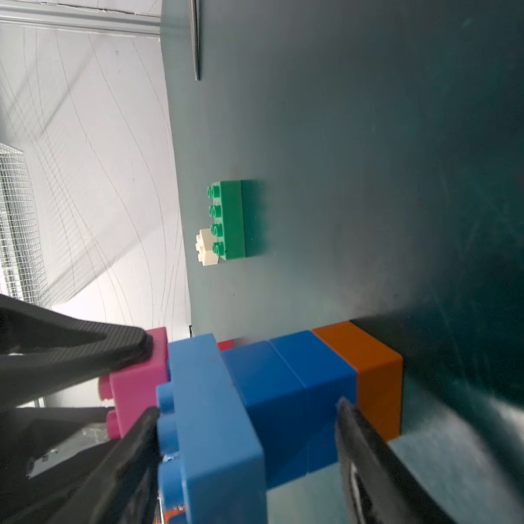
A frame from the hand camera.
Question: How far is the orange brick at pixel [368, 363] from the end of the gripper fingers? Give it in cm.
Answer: 4.6cm

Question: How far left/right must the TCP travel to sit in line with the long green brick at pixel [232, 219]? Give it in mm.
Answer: left by 10mm

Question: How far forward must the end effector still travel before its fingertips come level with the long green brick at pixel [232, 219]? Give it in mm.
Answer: 177mm

